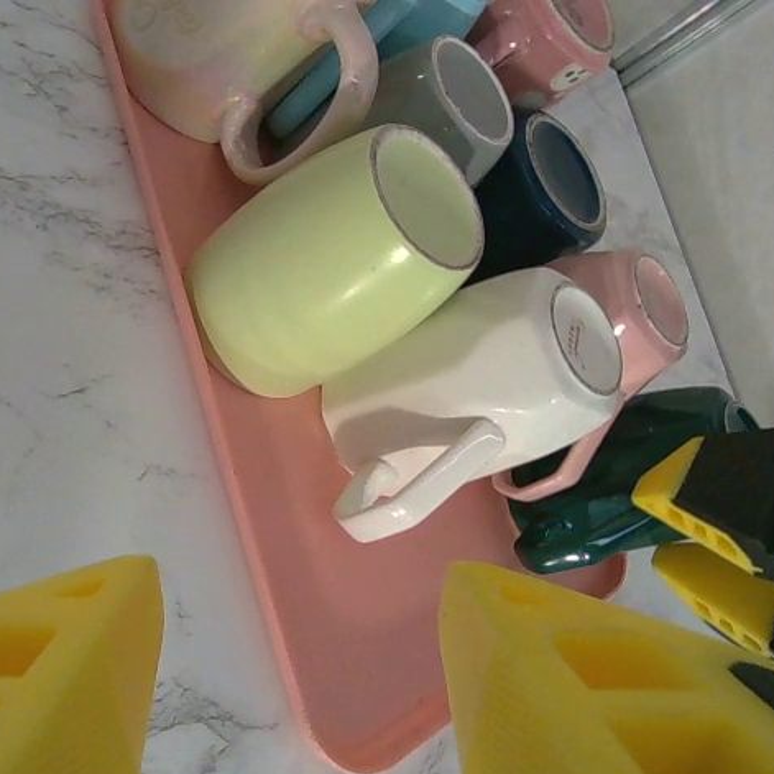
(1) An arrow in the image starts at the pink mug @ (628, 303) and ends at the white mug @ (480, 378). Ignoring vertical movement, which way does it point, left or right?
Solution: left
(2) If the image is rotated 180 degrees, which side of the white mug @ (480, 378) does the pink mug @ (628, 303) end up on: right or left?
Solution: left
